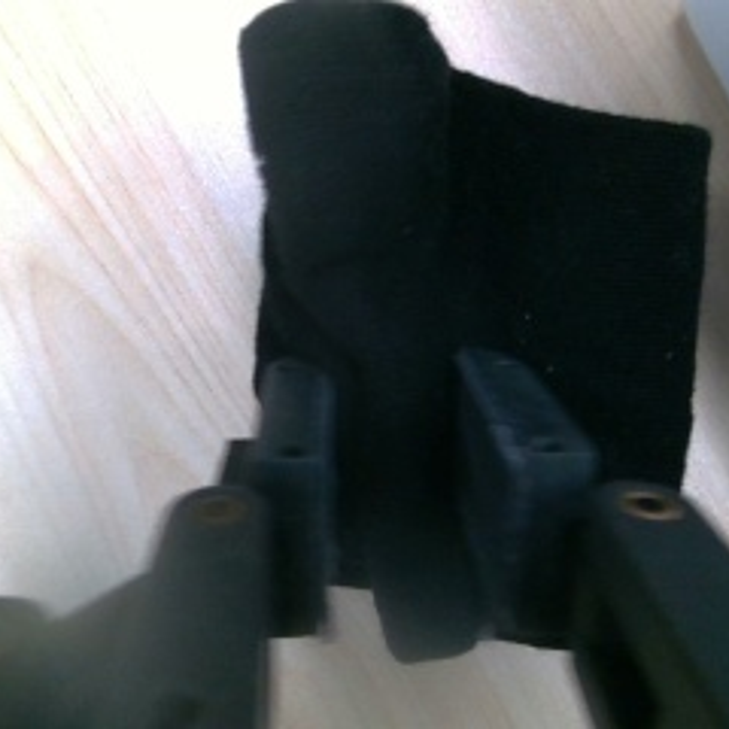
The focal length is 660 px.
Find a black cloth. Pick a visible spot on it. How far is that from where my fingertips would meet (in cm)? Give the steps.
Where the fingertips would meet: pixel (385, 402), depth ≈ 11.2 cm
Black cloth: pixel (484, 220), depth ≈ 10.6 cm
Ahead = object depth - fingertip depth = 10.6 - 11.2 = -0.6 cm
Right of the fingertips ≈ 1.6 cm
Down from the fingertips ≈ -3.0 cm
Straight-line distance = √(ahead² + right² + down²) = √((-0.6)² + 1.6² + (-3.0)²) = 3.5 cm
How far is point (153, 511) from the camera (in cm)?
13.2
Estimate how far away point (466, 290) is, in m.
0.10
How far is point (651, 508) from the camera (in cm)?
6.9
